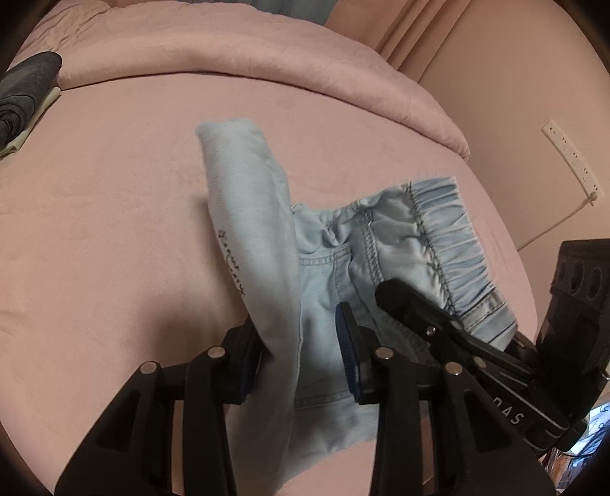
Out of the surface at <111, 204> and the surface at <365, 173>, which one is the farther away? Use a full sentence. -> Seen from the camera, of the surface at <111, 204> and the surface at <365, 173> the further one is the surface at <365, 173>.
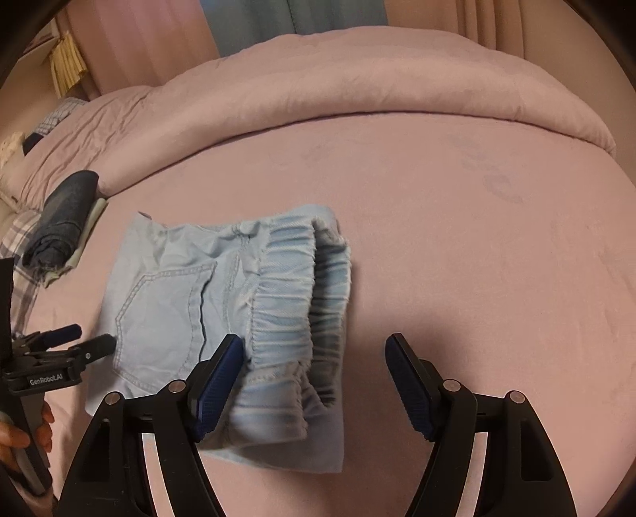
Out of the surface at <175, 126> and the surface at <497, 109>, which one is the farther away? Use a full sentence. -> Seen from the camera, of the surface at <175, 126> and the surface at <497, 109> the further one is the surface at <175, 126>.
